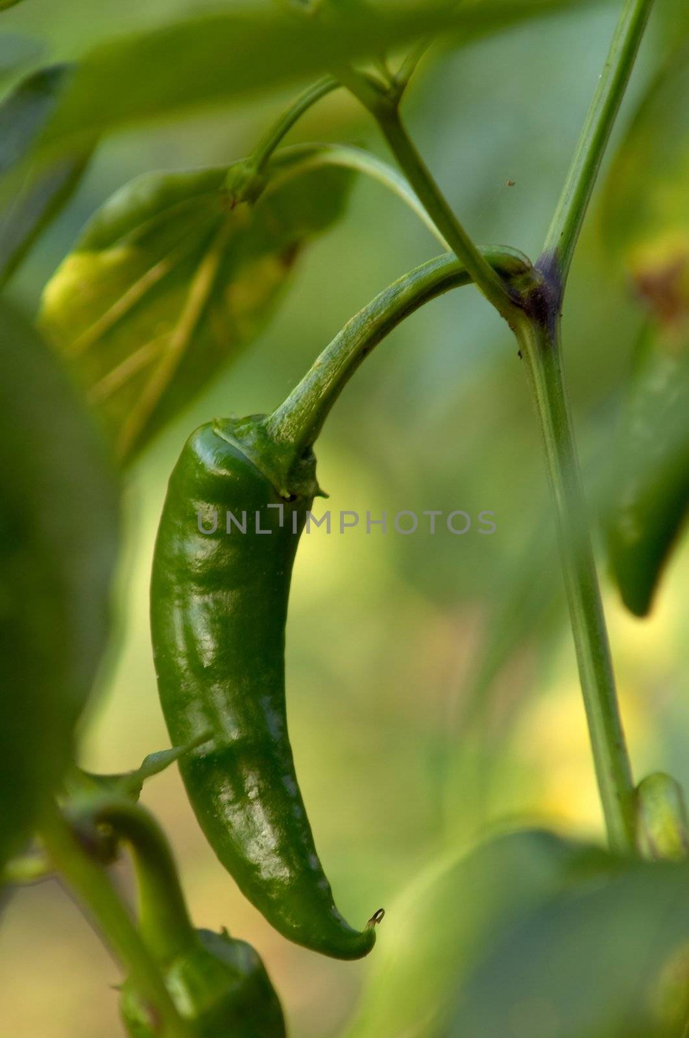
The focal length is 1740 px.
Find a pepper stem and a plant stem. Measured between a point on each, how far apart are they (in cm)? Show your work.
Pepper stem: pixel (365, 337), depth ≈ 22.2 cm
Plant stem: pixel (579, 581), depth ≈ 21.8 cm
Gap in the image plane ≈ 4.1 cm
Depth gap = 22.2 - 21.8 = 0.4 cm
Total distance = √(gap in the image plane² + depth gap²) = √(4.1² + 0.4²) = 4.1 cm
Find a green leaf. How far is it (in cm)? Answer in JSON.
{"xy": [178, 287], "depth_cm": 29.5}
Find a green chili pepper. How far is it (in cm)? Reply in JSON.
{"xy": [250, 625], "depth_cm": 22.2}
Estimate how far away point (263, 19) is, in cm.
16.6
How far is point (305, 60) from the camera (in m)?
0.17
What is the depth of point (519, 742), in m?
0.34
